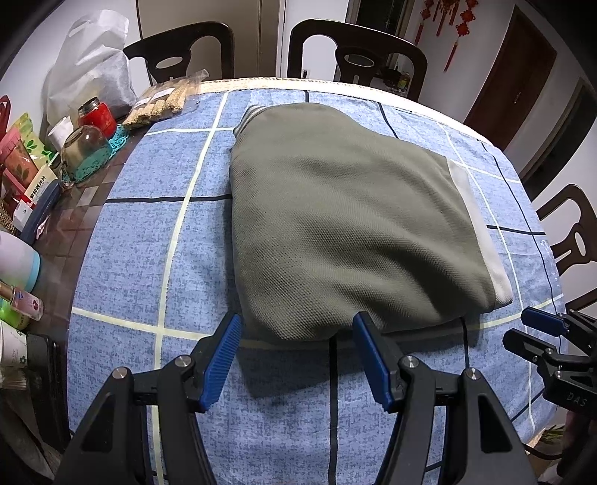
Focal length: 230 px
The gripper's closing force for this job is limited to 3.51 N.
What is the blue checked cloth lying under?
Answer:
The folded grey-green fabric item
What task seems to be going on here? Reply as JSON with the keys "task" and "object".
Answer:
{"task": "folding or handling fabric", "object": "grey-green cloth item"}
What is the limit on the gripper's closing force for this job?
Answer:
The closing force is limited to 3.51 N.
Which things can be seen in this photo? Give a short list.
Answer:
Folded fabric, tablecloth, table, chairs, white plastic bag, grippers, red hanging decorations
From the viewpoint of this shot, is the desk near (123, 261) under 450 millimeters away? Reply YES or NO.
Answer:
YES
